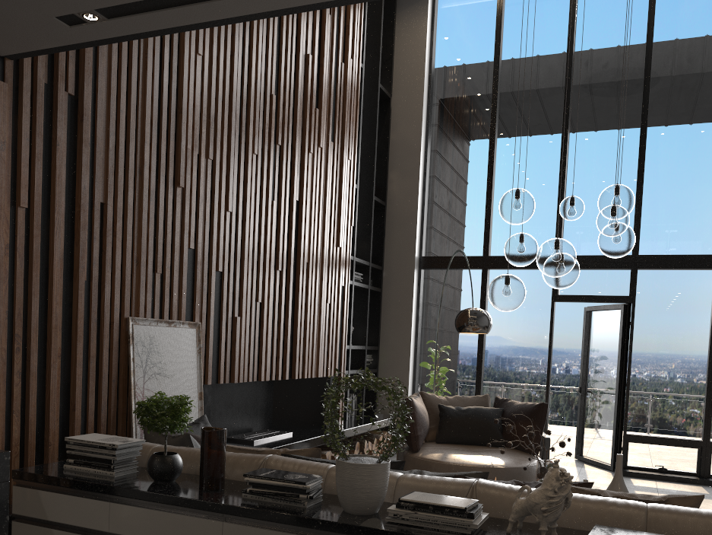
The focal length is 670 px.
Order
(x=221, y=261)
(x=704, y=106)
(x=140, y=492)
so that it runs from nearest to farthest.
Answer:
1. (x=140, y=492)
2. (x=221, y=261)
3. (x=704, y=106)

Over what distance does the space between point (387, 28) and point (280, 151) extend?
152 inches

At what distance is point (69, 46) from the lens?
3.23m

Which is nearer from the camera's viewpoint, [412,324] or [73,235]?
[73,235]

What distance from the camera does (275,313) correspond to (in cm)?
575

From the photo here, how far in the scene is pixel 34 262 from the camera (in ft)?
11.3

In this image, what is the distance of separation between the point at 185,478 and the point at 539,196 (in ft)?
21.1

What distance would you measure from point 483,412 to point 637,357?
236 centimetres

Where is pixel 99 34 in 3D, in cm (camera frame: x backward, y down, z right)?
(-310, -100, -112)

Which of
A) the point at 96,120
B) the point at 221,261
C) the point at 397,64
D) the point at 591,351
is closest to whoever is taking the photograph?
the point at 96,120

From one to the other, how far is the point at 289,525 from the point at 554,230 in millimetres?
6533

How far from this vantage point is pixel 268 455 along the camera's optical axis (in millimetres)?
3027

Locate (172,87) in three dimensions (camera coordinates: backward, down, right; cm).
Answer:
(-455, -115, -119)

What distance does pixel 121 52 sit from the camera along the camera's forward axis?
4123 millimetres

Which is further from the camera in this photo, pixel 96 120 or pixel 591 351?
pixel 591 351

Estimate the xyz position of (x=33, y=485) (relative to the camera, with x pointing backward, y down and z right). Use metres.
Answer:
(-2.93, 0.99, -1.48)

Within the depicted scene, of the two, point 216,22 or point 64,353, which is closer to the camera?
point 216,22

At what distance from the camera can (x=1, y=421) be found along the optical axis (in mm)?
3213

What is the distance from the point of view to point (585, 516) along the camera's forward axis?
2.40 m

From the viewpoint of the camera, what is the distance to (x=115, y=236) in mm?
4003

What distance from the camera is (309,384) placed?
6.78 meters

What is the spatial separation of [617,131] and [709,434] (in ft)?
11.9

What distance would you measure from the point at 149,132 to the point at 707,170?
6185 millimetres
